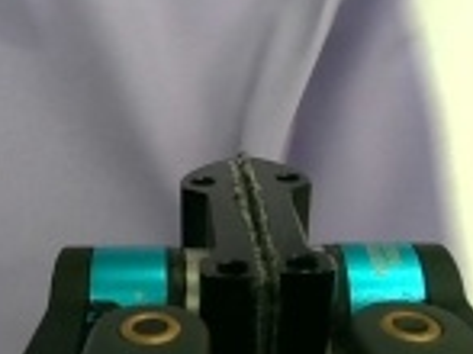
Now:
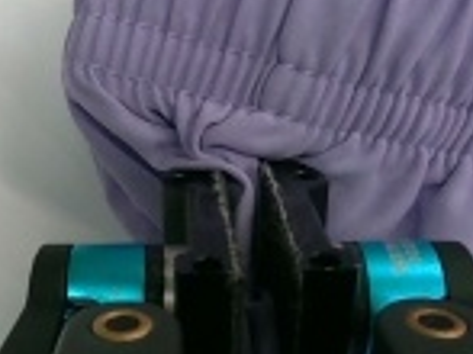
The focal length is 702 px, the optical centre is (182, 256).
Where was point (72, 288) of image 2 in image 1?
on the gripper
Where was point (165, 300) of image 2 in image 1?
on the gripper
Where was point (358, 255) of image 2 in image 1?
on the gripper
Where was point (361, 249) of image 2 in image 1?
on the gripper
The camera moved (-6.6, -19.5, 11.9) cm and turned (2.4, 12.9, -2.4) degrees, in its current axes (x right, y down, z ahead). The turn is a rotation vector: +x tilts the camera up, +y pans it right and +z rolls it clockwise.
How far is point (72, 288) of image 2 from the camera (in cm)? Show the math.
In image 1: it moves with the camera, so can't triangulate
Estimated depth: about 9.2 cm
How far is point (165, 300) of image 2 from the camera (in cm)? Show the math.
In image 1: it moves with the camera, so can't triangulate
Estimated depth: about 9.1 cm
